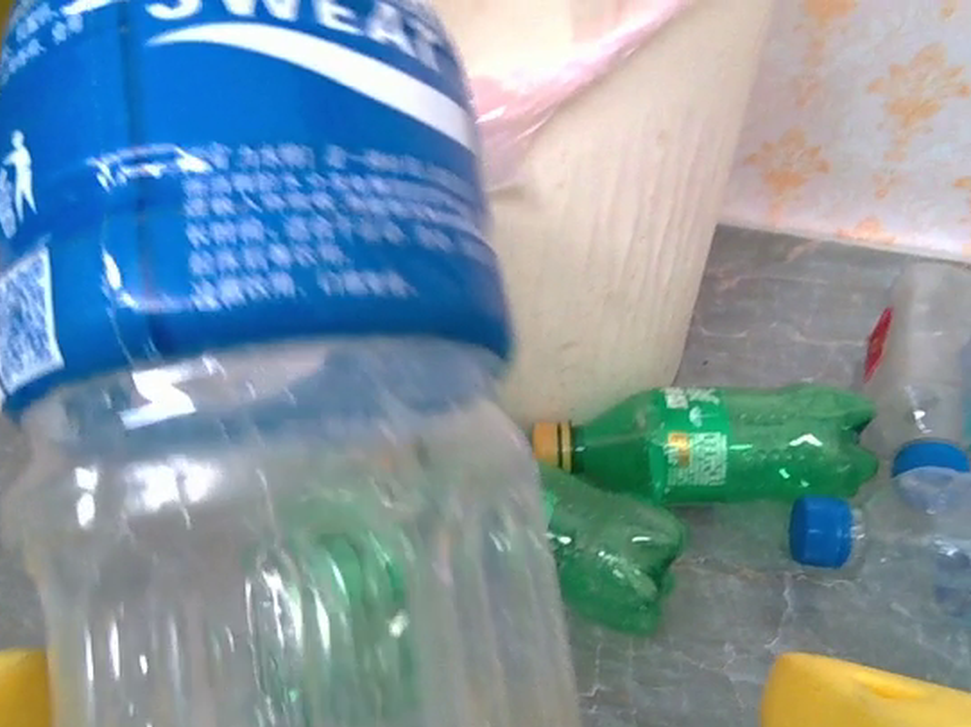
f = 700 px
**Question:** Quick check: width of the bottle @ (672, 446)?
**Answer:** about 5.6 centimetres

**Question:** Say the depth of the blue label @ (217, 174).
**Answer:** about 6.3 centimetres

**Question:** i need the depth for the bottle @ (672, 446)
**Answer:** about 33.9 centimetres

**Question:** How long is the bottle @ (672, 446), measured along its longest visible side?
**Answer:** about 15.1 centimetres

